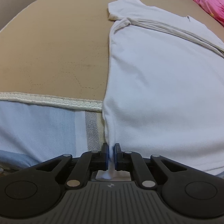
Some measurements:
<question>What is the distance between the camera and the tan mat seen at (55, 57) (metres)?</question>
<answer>~0.208 metres</answer>
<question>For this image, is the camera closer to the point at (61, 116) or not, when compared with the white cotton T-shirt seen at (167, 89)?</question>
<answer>yep</answer>
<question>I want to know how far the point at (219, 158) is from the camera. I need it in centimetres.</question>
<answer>~16.3 centimetres</answer>
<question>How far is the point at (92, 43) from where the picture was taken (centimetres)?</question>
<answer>~22.9 centimetres</answer>
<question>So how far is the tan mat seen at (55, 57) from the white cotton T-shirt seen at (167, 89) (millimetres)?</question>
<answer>~202 millimetres</answer>
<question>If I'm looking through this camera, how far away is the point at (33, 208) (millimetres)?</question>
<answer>~37 millimetres</answer>
